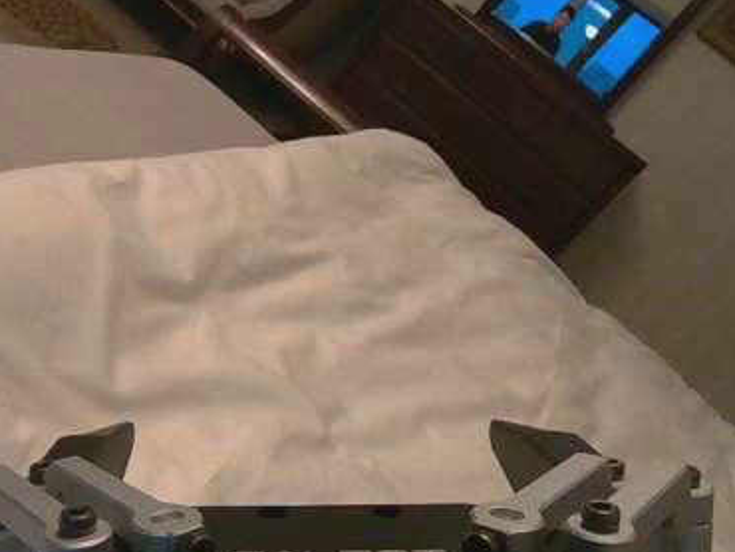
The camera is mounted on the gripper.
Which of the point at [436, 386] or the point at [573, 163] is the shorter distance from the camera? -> the point at [436, 386]
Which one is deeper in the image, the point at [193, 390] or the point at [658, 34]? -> the point at [658, 34]
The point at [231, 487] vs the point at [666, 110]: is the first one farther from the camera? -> no
